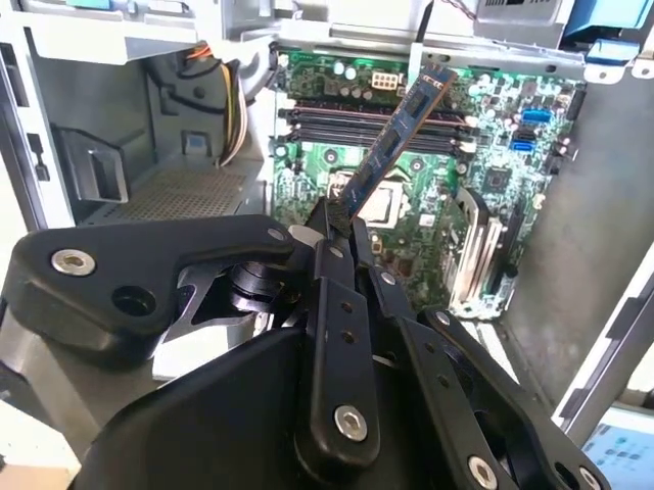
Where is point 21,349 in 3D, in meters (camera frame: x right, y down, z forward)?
(-0.050, 0.017, 0.066)

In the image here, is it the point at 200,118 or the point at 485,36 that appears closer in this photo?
the point at 485,36

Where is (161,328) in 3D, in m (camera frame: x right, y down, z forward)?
(-0.027, 0.014, 0.067)

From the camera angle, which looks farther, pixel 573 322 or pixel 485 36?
pixel 573 322

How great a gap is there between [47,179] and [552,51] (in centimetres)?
26.5

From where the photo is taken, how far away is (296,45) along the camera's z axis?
1.035ft

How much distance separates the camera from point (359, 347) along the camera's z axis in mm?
81

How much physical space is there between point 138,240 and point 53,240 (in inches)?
0.58

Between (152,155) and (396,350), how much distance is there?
0.326 metres

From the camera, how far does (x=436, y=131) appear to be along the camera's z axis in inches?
13.01

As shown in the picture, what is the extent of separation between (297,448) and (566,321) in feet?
1.073

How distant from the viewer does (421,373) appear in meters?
0.081

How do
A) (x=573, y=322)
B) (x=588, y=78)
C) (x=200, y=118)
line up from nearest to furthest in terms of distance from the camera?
(x=588, y=78) < (x=573, y=322) < (x=200, y=118)

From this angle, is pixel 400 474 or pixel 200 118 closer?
pixel 400 474

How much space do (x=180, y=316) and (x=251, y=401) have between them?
3.3 centimetres

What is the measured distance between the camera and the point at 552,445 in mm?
81

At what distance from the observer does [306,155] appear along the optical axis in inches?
13.86

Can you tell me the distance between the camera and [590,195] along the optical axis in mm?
304

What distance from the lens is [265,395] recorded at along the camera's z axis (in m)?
0.068

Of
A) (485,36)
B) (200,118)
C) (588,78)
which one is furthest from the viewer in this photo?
(200,118)

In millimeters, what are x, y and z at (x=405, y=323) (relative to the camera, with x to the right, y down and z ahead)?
(19, 19, 98)

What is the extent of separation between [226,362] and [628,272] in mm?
286

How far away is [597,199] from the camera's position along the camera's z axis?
0.971 feet
